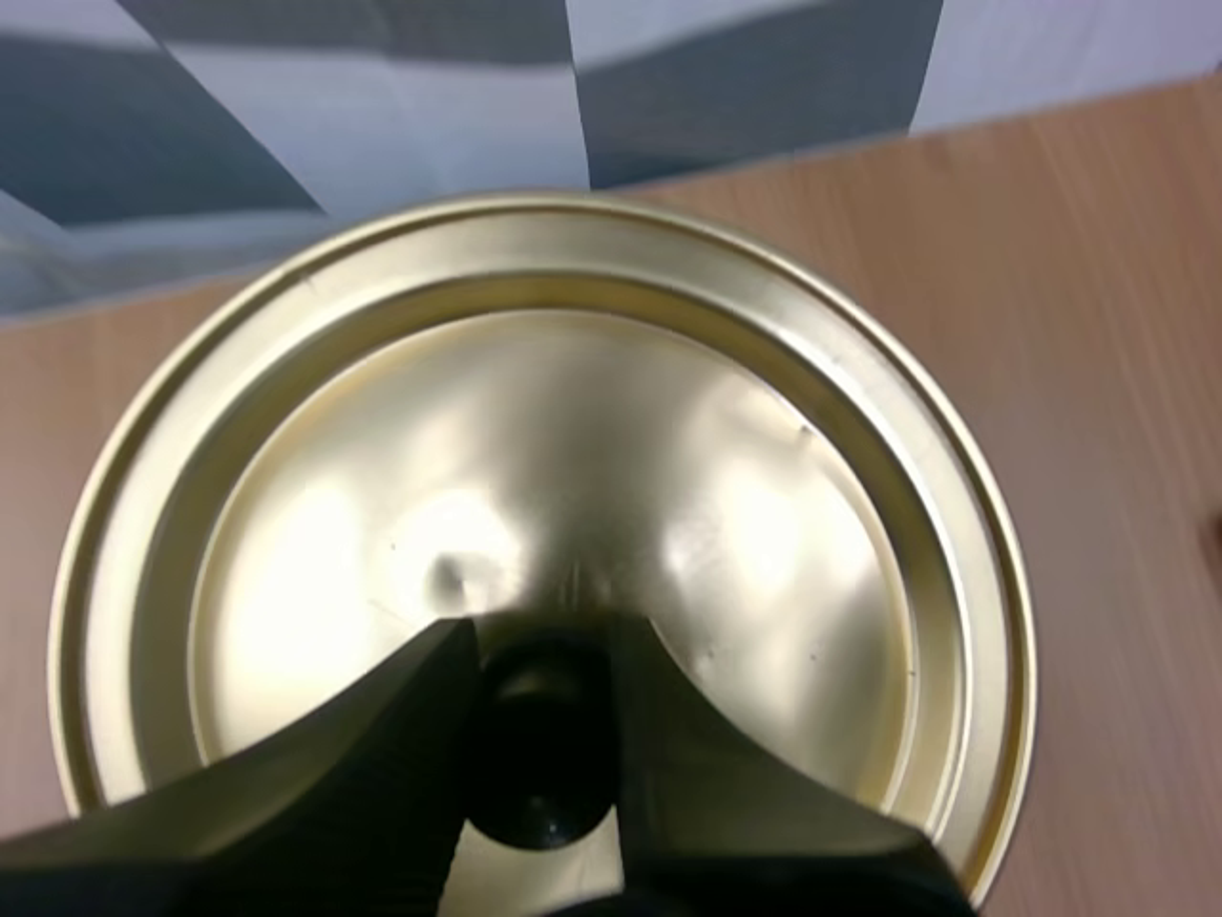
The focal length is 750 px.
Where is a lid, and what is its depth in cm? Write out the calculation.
Location: (520, 411)
Endpoints: (93, 478), (1022, 573)
Size in the image = √((1022 - 93)² + (573 - 478)²) = 934 px
Actual size ≈ 16.5 cm
Distance from the camera = focal length · actual size / size in the image = 750 · 16.5 / 934 = 13.2 cm
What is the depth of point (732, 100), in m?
0.33
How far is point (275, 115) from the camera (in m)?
0.33
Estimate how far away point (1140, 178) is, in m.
0.35
